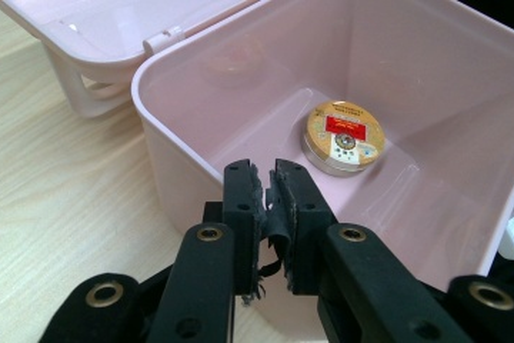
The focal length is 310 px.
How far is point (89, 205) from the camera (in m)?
0.234
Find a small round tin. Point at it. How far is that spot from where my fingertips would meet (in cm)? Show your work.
Where the fingertips would meet: pixel (263, 192), depth ≈ 11.4 cm
Small round tin: pixel (343, 137), depth ≈ 26.7 cm
Ahead = object depth - fingertip depth = 26.7 - 11.4 = 15.3 cm
Right of the fingertips ≈ 8.2 cm
Down from the fingertips ≈ -3.6 cm
Straight-line distance = sqrt(ahead^2 + right^2 + down^2) = sqrt(15.3^2 + 8.2^2 + (-3.6)^2) = 17.7 cm
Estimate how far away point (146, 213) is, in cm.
23.7
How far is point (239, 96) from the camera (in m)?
0.233
